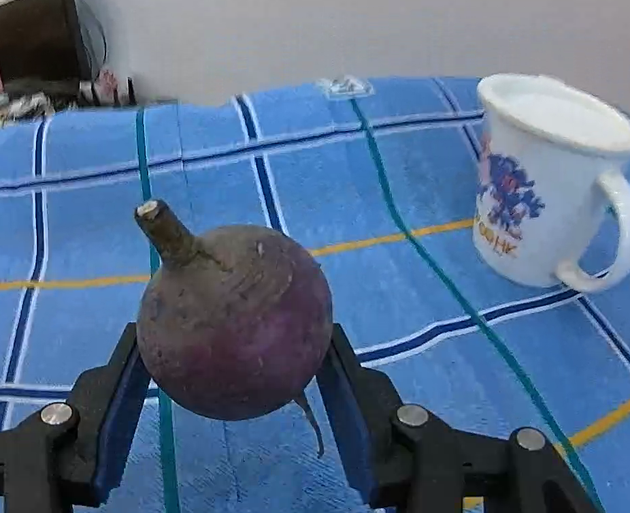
Is the surface at column 82, row 324 at a shallower depth than the surface at column 341, row 145? (yes/no)
yes

If I'm looking through this camera, how far away is the surface at column 157, row 33, in centimetres?
roughly 129.6 cm

Is it the case that the surface at column 455, row 114 lies farther from the camera than the surface at column 1, row 426? (yes/no)
yes

Less than 10 cm between the lens and the surface at column 12, row 201? (yes/no)
no

Is the surface at column 344, row 97 less than 58 cm out from the lens? (yes/no)
yes

In the actual world, the surface at column 341, row 145 is how far from the surface at column 82, row 324, in centimetres?
roughly 19.4 cm

